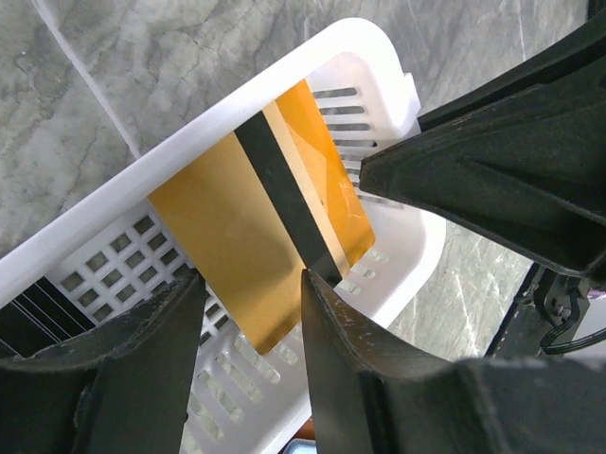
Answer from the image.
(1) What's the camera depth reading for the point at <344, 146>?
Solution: Approx. 168 mm.
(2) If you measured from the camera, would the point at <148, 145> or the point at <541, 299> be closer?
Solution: The point at <148, 145>.
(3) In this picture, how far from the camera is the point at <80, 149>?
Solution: Approx. 120 mm.
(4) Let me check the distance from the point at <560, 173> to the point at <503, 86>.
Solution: Approx. 32 mm.
